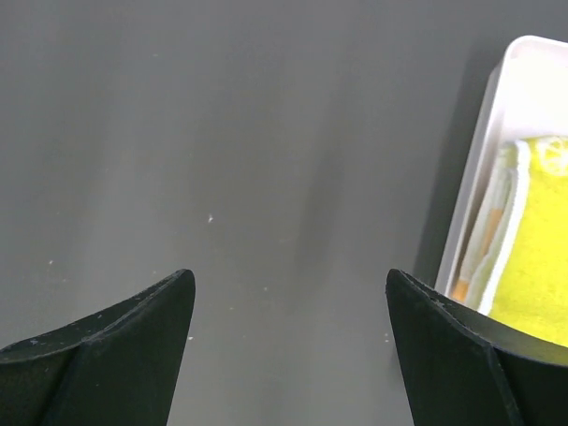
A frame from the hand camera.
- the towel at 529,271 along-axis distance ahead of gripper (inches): 1.6
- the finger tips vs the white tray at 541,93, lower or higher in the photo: lower
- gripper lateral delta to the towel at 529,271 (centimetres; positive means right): 14.3
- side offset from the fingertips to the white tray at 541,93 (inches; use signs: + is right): 7.3
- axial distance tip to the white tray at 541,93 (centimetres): 17.2
